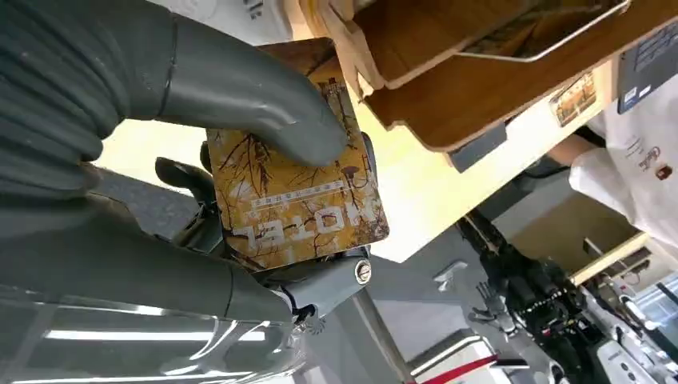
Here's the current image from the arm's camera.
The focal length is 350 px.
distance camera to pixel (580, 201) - 263.0 cm
